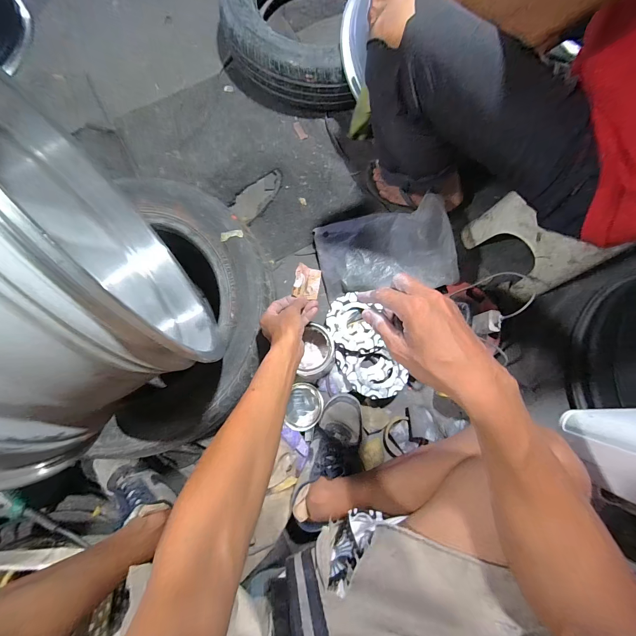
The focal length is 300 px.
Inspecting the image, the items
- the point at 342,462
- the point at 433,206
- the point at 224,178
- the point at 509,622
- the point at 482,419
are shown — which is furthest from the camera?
the point at 224,178

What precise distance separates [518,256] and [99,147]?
108.3 cm

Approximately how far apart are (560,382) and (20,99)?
111.2 cm

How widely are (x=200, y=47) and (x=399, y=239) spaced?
852 mm

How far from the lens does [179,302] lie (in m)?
0.596

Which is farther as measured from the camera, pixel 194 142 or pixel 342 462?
pixel 194 142

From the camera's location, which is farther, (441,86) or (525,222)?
(525,222)

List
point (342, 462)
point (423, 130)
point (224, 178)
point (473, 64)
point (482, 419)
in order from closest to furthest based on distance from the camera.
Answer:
point (482, 419) < point (473, 64) < point (423, 130) < point (342, 462) < point (224, 178)

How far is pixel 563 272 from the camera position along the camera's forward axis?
1.973ft

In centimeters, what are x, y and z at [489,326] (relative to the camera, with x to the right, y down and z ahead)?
(32.8, 1.7, 56.9)

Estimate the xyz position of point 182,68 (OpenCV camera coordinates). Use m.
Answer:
(-0.401, -0.738, 0.882)

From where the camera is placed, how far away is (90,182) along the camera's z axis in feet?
1.702

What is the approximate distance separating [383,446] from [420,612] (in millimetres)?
331

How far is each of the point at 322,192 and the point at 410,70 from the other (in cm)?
42.7

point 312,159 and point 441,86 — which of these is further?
point 312,159

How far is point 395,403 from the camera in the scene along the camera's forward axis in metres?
0.670

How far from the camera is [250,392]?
36.9 cm

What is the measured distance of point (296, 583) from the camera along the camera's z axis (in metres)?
0.366

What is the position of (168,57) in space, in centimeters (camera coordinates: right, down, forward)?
(-44.7, -77.8, 89.1)

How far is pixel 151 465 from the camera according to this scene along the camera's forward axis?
2.041 feet

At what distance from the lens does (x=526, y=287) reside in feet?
2.197

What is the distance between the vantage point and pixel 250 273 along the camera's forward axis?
0.563 metres

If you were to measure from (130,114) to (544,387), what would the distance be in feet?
4.324
